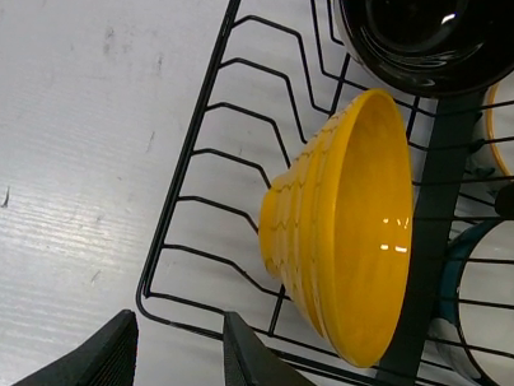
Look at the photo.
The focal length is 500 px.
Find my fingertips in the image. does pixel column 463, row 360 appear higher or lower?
Lower
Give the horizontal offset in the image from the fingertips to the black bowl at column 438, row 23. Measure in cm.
Right: 14.1 centimetres
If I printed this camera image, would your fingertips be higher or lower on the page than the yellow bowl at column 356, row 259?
Lower
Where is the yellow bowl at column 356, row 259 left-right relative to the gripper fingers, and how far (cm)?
Right: 8.5 centimetres
